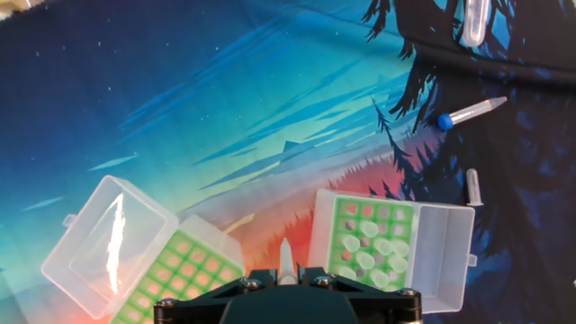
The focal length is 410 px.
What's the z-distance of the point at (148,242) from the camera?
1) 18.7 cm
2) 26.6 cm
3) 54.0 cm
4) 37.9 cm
3
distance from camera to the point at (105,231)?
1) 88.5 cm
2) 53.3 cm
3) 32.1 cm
2
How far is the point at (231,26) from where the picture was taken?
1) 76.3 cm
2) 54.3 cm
2
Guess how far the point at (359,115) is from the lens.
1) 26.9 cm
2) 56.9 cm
2
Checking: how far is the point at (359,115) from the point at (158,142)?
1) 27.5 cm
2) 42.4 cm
1
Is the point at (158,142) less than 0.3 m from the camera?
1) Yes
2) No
2
